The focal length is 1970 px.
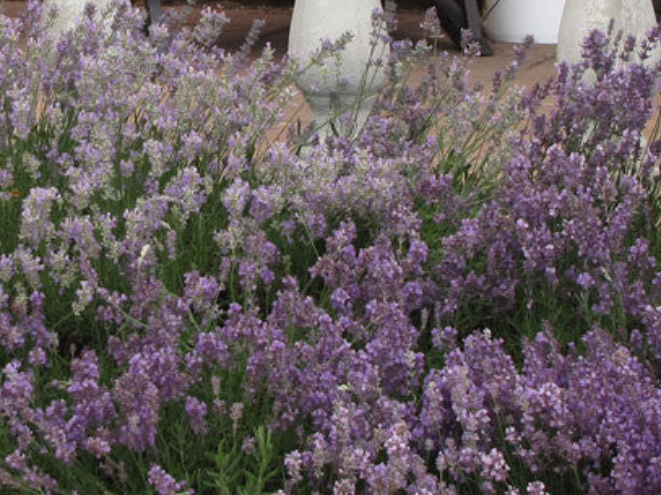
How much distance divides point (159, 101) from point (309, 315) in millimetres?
937

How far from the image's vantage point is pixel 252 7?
839 cm

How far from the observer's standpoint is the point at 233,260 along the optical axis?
260 centimetres

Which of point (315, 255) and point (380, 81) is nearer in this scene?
point (315, 255)

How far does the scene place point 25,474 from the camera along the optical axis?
2148 mm

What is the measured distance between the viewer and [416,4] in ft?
26.8

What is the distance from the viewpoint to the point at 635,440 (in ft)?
7.06

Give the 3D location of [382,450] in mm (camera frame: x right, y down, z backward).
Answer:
(59, 232, -2261)

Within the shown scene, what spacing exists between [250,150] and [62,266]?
716mm

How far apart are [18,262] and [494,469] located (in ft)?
2.58

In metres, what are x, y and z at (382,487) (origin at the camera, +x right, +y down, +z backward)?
(0.05, 0.25, -2.03)

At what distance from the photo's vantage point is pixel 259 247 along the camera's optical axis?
2502 mm

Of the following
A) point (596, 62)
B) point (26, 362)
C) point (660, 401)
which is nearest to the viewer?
point (660, 401)

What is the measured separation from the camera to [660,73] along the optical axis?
3.31 metres

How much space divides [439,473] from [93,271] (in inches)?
19.9

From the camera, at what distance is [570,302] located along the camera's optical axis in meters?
2.84

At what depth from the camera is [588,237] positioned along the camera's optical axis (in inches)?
105

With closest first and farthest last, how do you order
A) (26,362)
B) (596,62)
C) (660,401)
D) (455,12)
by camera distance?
(660,401) < (26,362) < (596,62) < (455,12)

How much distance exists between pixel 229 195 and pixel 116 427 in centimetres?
45

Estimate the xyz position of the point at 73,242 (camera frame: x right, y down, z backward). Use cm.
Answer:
(-35, -1, -270)

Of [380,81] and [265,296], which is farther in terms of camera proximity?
[380,81]

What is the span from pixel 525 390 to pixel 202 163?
1.16m
